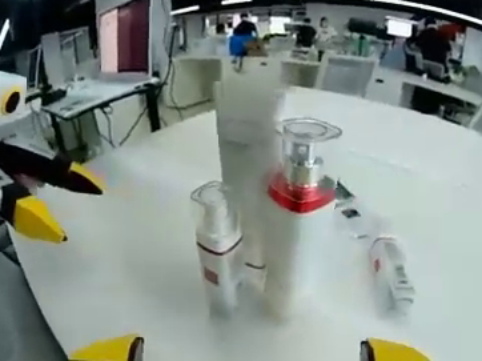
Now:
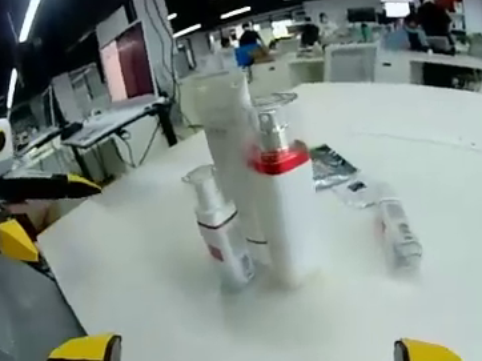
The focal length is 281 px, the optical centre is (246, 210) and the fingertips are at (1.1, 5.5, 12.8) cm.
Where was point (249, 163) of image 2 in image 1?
[269, 191]
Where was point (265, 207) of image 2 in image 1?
[277, 239]
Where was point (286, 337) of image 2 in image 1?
out of view
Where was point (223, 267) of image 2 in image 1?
[216, 290]
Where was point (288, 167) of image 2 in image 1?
[314, 206]
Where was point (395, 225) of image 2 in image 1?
[391, 267]
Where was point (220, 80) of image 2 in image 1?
[247, 87]
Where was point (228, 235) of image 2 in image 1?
[229, 261]
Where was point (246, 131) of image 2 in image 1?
[274, 156]
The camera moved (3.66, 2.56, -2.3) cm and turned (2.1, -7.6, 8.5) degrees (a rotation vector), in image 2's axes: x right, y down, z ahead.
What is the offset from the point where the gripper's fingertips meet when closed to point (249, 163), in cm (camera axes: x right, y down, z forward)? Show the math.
In image 1: (269, 191)
Lens distortion: small
Without the rotation = (269, 191) rotated by (-2.1, 7.6, -8.5) degrees = (305, 195)
Parallax in x = 305 - 249 = 56 px
Pixels from centre = 305 - 246 = 59 px
Depth = (focal length * move right - pixels from centre * move ahead) / parallax = (281 * 3.66 - 59 * (-2.3)) / 56 = (1028.46 - (-135.7)) / 56 = 1164.16 / 56 = 20.8 cm
Right of the camera = (x - centre x) * depth / focal length = (249 - 246) * 20.8 / 281 = 0.2 cm
Down from the camera = (y - centre y) * depth / focal length = (163 - 210) * 20.8 / 281 = -3.5 cm
From the fingertips = (right, down, depth) - fingertips = (0.2, -3.5, 20.8) - (1.1, 5.5, 12.8) = (-0.9, -9.0, 8.0) cm
Between the fingers? no
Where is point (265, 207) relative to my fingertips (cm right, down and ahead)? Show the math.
In image 1: (277, 239)
Lens distortion: small
Without the rotation = (277, 239) rotated by (-2.1, 7.6, -8.5) degrees = (320, 242)
Parallax in x = 320 - 265 = 55 px
Pixels from centre = 320 - 246 = 74 px
Depth = (focal length * move right - pixels from centre * move ahead) / parallax = (281 * 3.66 - 74 * (-2.3)) / 55 = (1028.46 - (-170.2)) / 55 = 1198.66 / 55 = 21.8 cm
Right of the camera = (x - centre x) * depth / focal length = (265 - 246) * 21.8 / 281 = 1.5 cm
Down from the camera = (y - centre y) * depth / focal length = (207 - 210) * 21.8 / 281 = -0.2 cm
From the fingertips = (right, down, depth) - fingertips = (1.5, -0.2, 21.8) - (1.1, 5.5, 12.8) = (0.4, -5.7, 9.0) cm
Between the fingers? no
